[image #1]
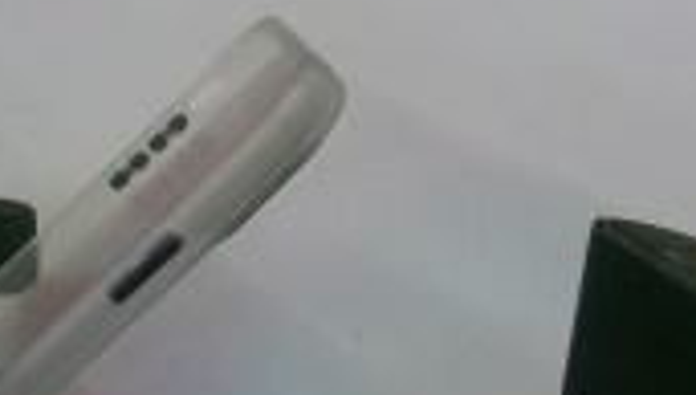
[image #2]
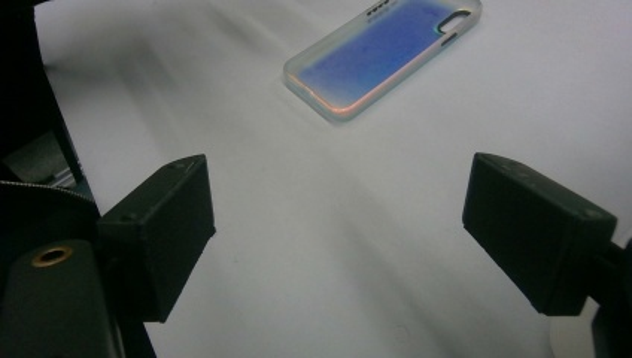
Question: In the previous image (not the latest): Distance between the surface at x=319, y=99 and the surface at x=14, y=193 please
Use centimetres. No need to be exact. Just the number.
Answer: 20

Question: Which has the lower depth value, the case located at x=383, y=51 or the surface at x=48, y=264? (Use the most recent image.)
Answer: surface at x=48, y=264

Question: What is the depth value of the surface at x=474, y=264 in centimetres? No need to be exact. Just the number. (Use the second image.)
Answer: 15

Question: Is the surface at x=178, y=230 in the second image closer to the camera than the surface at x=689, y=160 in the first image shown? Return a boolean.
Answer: True

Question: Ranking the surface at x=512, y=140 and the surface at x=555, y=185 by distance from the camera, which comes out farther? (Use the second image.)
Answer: surface at x=512, y=140

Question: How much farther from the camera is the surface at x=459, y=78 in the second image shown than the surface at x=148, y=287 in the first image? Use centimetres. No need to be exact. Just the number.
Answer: 7

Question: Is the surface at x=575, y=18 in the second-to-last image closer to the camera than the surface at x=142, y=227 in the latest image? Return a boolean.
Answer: False

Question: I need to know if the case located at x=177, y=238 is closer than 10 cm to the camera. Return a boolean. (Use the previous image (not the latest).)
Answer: False

